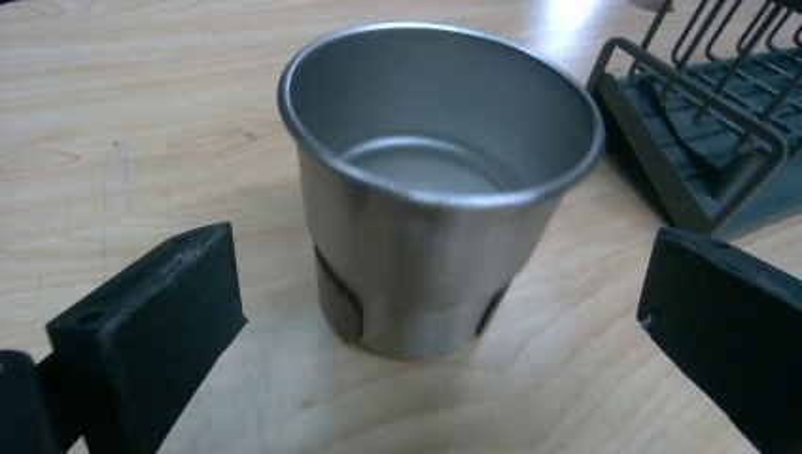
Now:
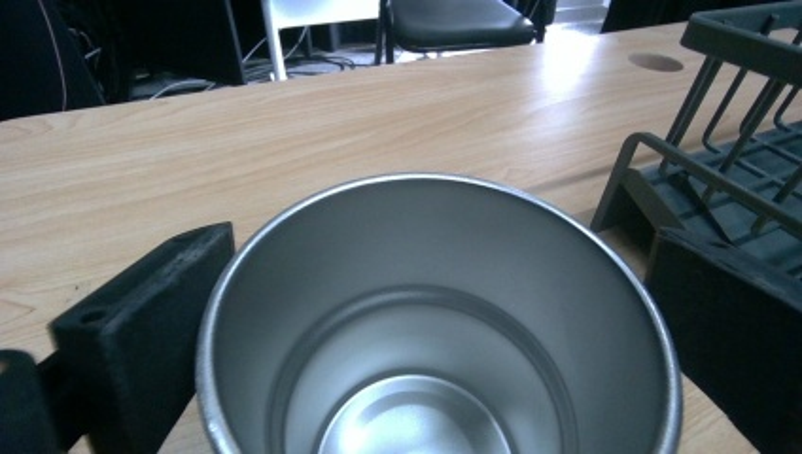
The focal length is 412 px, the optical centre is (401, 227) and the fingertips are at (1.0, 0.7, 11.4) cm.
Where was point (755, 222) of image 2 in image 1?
[704, 121]
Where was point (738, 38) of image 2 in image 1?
out of view
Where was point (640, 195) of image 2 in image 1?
[611, 98]
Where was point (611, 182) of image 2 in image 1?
[589, 85]
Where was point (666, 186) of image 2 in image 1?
[634, 90]
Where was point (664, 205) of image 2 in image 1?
[631, 106]
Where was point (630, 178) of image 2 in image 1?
[605, 82]
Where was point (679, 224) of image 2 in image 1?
[642, 122]
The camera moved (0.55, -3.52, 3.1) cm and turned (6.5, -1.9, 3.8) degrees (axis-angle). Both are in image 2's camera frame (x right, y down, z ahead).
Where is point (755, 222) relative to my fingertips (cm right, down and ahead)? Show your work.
In image 1: (704, 121)
Lens distortion: small
Without the rotation = (704, 121) rotated by (-6.5, 1.9, -3.8) degrees = (711, 148)
Shift in y = 148 - 222 = -74 px
Pixels from centre = 148 - 227 = -79 px
Depth = (focal length · move down - pixels from centre · move ahead) / shift = (412 · (-3.52) - (-79) · 3.1) / (-74) = (-1450.24 - (-244.9)) / (-74) = -1205.34 / (-74) = 16.3 cm
Right of the camera ≈ 14.2 cm
Down from the camera ≈ -0.2 cm
From the fingertips = (right, down, depth) - fingertips = (14.2, -0.2, 16.3) - (1.0, 0.7, 11.4) = (13.2, -0.9, 4.9) cm
Is that point where the fingertips would close? no
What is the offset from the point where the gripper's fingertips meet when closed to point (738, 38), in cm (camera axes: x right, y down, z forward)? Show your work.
In image 1: out of view, so can't triangulate
Depth ≈ 12.7 cm
Right of the camera = (x - centre x) · depth / focal length = (738 - 401) · 12.7 / 412 = 10.4 cm
Down from the camera = (y - centre y) · depth / focal length = (38 - 227) · 12.7 / 412 = -5.8 cm
From the fingertips = (right, down, depth) - fingertips = (10.4, -5.8, 12.7) - (1.0, 0.7, 11.4) = (9.4, -6.5, 1.3) cm
Is that point where the fingertips would close? no
